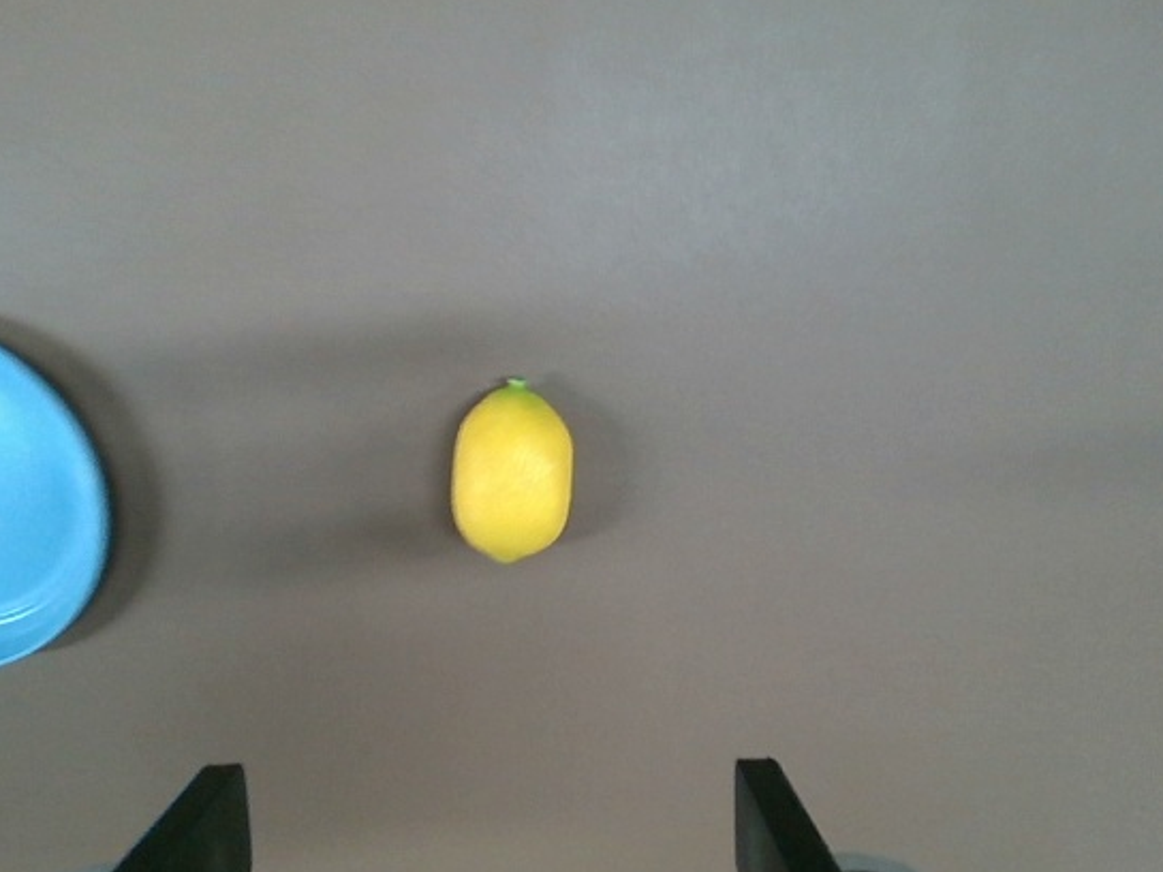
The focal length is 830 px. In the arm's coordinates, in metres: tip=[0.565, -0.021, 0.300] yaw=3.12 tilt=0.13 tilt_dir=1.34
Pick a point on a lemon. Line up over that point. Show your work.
Lemon: pixel (512, 452)
Going straight down, the gripper lands at: (533, 473)
Gap right in the image ≈ -0.010 m
Gap up in the image ≈ 0.011 m
Image right, in the arm's axes = (cos(yaw), sin(yaw)) = (cos(3.12), sin(3.12)) = (-1.000, 0.022)
Image up, in the arm's axes = (-sin(yaw), cos(yaw)) = (-0.022, -1.000)
Move = gap right * image right + gap up * image up = -0.010 * (-1.000, 0.022) + 0.011 * (-0.022, -1.000) = (0.010, -0.011) m
New position = tip + move = (0.565, -0.021) + (0.010, -0.011) = (0.575, -0.032) m
Length of the move = sqrt(0.010^2 + (-0.011)^2) = 0.015 m
Lined up before moving (within 0.02 m)? 0.015 < 0.02, so yes
